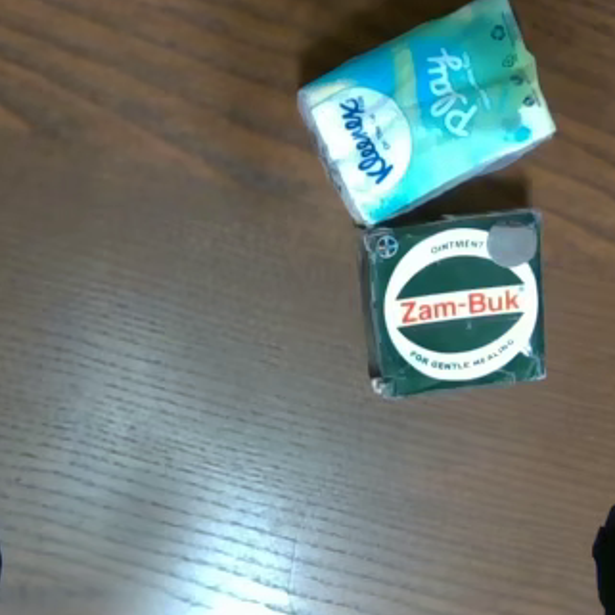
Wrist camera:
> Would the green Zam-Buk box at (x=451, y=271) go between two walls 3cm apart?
no
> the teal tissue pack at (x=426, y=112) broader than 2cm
yes
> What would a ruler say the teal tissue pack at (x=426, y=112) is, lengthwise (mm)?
It's about 75mm long.
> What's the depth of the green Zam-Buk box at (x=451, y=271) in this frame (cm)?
That's 22.2cm.
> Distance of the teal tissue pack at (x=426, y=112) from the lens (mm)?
The depth is 202mm.
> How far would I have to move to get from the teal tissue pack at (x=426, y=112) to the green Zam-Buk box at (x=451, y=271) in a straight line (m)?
About 0.055m, straight-line.
